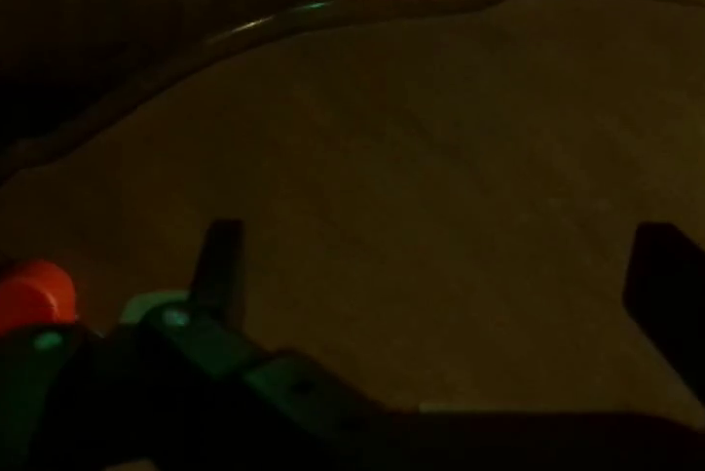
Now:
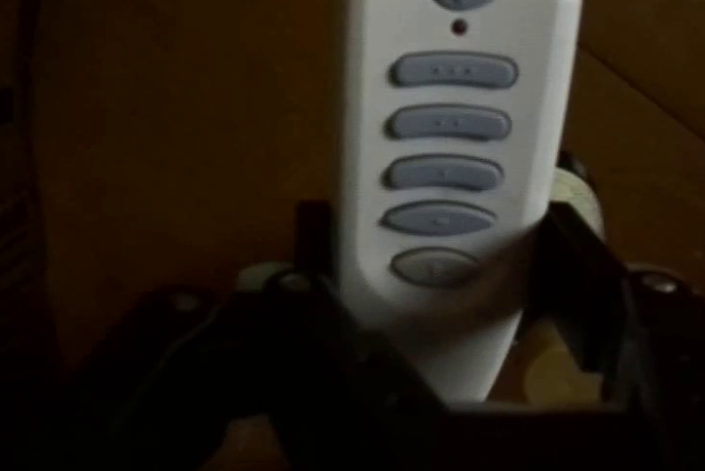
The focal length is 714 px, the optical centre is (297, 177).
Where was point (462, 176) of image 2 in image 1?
out of view
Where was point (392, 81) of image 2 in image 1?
out of view
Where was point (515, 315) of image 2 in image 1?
moved
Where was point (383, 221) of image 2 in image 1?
out of view
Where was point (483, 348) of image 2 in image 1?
moved
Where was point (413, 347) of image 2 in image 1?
moved
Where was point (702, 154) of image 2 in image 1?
out of view
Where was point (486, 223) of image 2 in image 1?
out of view
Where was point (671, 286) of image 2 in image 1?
on the gripper
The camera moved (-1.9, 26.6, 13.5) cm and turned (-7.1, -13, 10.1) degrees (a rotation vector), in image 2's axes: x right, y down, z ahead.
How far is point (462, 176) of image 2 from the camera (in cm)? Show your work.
Same point in image 1: out of view, so can't triangulate
Depth by eye: about 14.6 cm
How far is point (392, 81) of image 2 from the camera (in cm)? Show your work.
Same point in image 1: out of view, so can't triangulate
Depth by eye: about 13.9 cm
